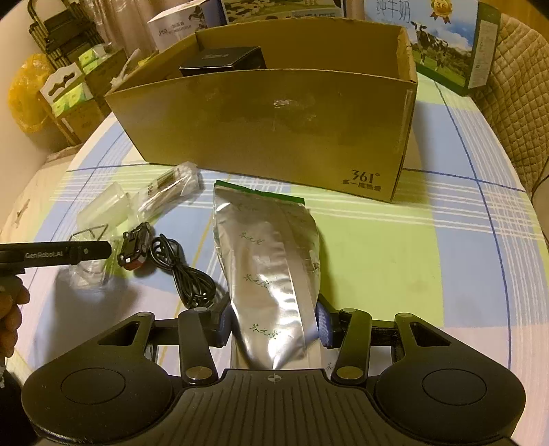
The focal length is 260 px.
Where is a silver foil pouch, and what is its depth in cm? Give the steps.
Pixel: (266, 234)
Opposite edges: (225, 275), (319, 273)
Size in the image = sqrt((319 - 225)^2 + (275 - 273)^2) = 94 px
Actual size ≈ 5.0 cm
Depth = focal length * actual size / size in the image = 260 * 5.0 / 94 = 13.8 cm
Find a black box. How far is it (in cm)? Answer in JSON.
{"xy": [237, 58], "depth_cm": 18.5}
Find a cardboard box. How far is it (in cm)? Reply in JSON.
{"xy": [326, 115], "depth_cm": 17.5}
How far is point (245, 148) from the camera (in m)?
0.241
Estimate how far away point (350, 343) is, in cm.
7.1
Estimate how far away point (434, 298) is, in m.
0.176
